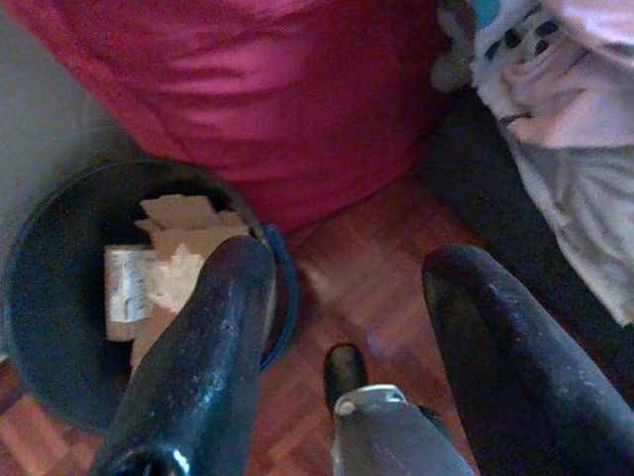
How much farther off is the floor located at (367, 287) than pixel (311, 113)?
A: 0.132 m
B: 0.281 m
Answer:
B: 0.281 m
How much farther off is pixel (172, 292) than pixel (294, 111)?
A: 0.082 m
B: 0.178 m
Answer:
B: 0.178 m
How much farther off is pixel (450, 331) than pixel (189, 328)?
A: 0.025 m
B: 0.004 m
C: 0.007 m
D: 0.014 m
Answer:
A: 0.025 m
How much farther off is pixel (612, 289) than pixel (487, 319)?
A: 0.380 m
B: 0.249 m
Answer:
A: 0.380 m
Estimate the distance that separates pixel (172, 292) and the floor located at (367, 287).
A: 0.306 m
B: 0.167 m
C: 0.091 m
Answer:
A: 0.306 m
I'd like to know the distance between pixel (612, 289) and pixel (450, 331).
A: 0.478 m
B: 0.723 m
Answer:
A: 0.478 m
